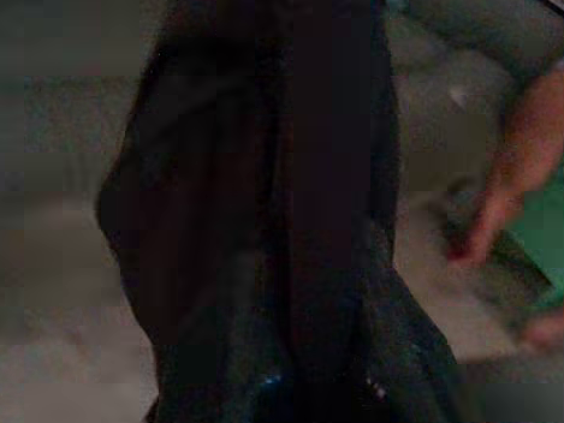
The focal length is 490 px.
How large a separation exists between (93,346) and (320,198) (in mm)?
852

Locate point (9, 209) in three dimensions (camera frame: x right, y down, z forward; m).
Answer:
(-0.287, -0.002, 0.496)

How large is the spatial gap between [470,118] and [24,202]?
2.669ft

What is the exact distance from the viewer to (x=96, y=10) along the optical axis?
779 millimetres

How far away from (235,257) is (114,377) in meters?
0.82

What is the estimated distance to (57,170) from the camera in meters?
0.52

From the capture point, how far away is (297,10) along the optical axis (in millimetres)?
64

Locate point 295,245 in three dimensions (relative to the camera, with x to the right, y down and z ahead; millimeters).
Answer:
(2, 5, 64)

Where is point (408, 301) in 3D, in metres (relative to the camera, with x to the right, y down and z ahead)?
(0.017, 0.012, 0.068)

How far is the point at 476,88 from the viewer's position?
1.03m

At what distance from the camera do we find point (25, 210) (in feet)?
1.66

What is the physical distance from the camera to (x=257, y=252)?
6.9 centimetres

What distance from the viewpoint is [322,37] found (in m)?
0.06

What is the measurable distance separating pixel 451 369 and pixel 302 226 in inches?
1.02

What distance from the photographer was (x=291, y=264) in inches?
2.51

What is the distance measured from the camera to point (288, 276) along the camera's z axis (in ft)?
0.21
